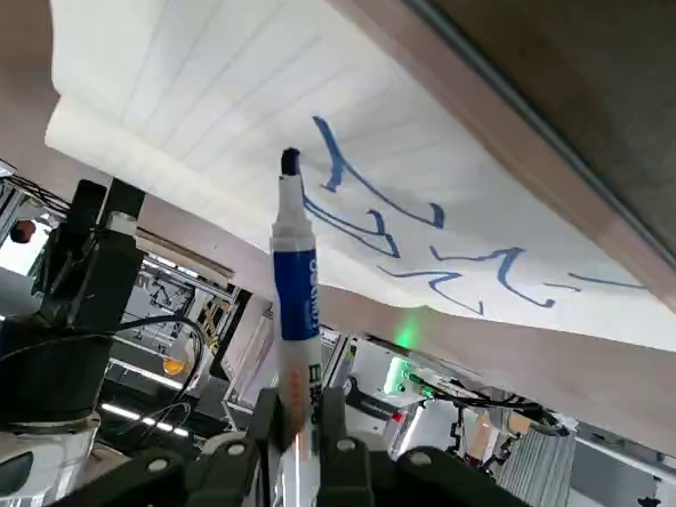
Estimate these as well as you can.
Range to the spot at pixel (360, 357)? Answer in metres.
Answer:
Close to 0.934 metres.
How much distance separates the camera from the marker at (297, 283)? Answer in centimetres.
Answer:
Depth: 12.5 centimetres.
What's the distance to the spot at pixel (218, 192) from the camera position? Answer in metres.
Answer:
That's 0.207 metres.
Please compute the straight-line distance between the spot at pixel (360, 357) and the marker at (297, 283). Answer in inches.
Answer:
Estimated: 33.0 inches.
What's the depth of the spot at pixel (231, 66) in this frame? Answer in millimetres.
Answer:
95 millimetres.
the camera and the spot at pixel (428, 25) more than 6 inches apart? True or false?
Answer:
false
